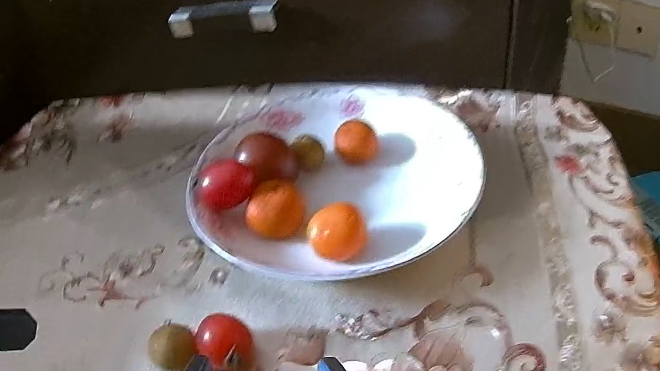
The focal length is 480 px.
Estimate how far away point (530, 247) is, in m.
0.252
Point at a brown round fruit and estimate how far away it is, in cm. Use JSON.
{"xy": [262, 152], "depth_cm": 29.1}
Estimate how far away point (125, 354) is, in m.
0.261
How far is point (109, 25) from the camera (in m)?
0.394
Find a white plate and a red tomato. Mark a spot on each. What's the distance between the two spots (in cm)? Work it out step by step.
White plate: pixel (422, 186), depth ≈ 29.0 cm
Red tomato: pixel (222, 337), depth ≈ 23.1 cm
Gap in the image plane ≈ 14.7 cm
Depth gap = 29.0 − 23.1 = 5.9 cm
Distance = √(gap in the image plane² + depth gap²) = √(14.7² + 5.9²) = 15.8 cm
